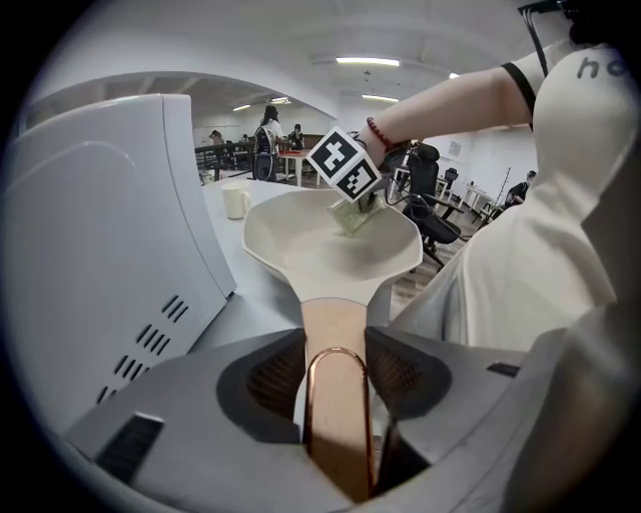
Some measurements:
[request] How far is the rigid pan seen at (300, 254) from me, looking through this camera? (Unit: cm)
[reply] 30.7 centimetres
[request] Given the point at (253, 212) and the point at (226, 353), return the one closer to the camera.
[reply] the point at (226, 353)
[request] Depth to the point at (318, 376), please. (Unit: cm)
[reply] 9.0 centimetres
